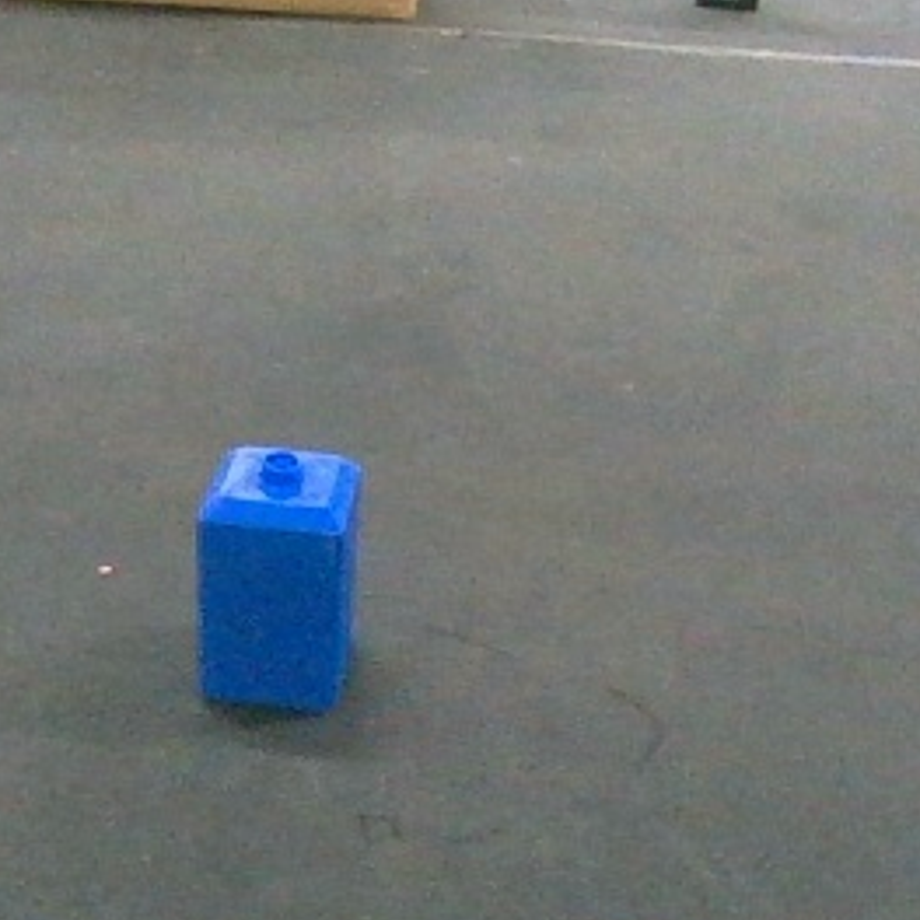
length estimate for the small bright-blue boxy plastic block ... 8.2 centimetres
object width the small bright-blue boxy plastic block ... 4.8 centimetres
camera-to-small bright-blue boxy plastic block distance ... 42.1 centimetres
